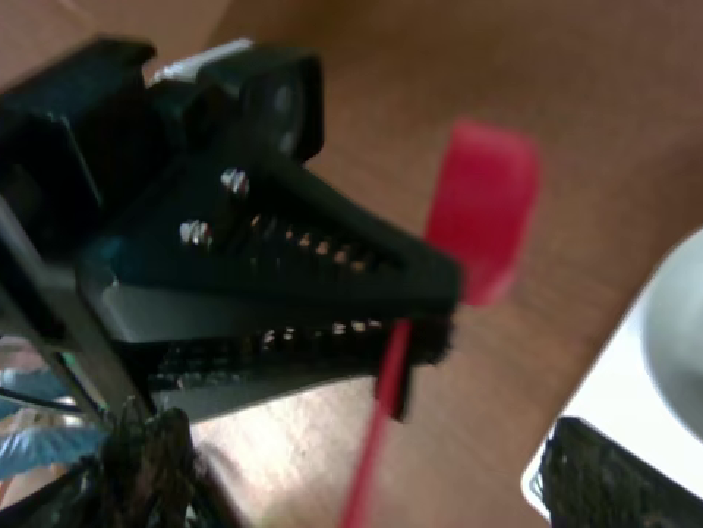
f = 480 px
Comparing the spot at (x=123, y=84) and the spot at (x=696, y=244), the more distant object is the spot at (x=696, y=244).
Relative to the camera, the spot at (x=195, y=52) sits at a depth of 77 cm.
The spot at (x=362, y=414) sits 40 cm from the camera.
The picture puts the spot at (x=109, y=273) at a depth of 10 cm.
